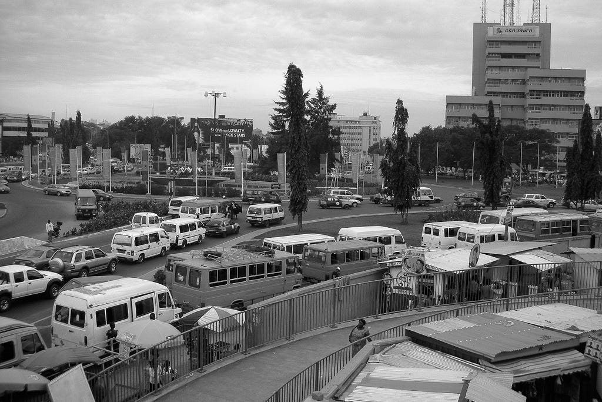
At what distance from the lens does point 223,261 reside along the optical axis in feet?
59.4

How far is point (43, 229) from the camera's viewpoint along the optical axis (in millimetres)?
37156

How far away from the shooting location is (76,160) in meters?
55.3

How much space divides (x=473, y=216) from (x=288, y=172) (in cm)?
1613

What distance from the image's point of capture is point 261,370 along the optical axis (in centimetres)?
1101

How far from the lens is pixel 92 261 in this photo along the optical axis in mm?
23312

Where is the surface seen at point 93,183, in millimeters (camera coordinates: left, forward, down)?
(26107, 68000, -2148)

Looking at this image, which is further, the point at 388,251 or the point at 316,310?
the point at 388,251

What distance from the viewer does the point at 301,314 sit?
1306cm

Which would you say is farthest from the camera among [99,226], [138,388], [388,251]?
[99,226]

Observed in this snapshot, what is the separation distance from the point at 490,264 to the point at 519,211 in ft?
61.9

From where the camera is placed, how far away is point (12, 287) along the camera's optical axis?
18.5m

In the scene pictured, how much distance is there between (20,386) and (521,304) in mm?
11725

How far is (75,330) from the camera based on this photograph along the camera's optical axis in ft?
45.0

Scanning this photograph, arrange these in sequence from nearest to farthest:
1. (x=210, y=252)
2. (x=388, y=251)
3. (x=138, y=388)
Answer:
(x=138, y=388), (x=210, y=252), (x=388, y=251)

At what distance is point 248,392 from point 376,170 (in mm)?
69411

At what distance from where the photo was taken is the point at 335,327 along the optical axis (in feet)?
44.7

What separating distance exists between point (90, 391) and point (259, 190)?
152 feet

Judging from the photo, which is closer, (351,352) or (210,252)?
(351,352)

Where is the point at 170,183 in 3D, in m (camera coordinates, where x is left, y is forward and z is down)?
(14.09, 58.41, -1.91)

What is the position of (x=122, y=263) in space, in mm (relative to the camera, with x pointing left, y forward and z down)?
(8941, 27047, 3123)

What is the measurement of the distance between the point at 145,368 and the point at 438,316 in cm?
676

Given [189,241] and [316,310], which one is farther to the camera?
[189,241]
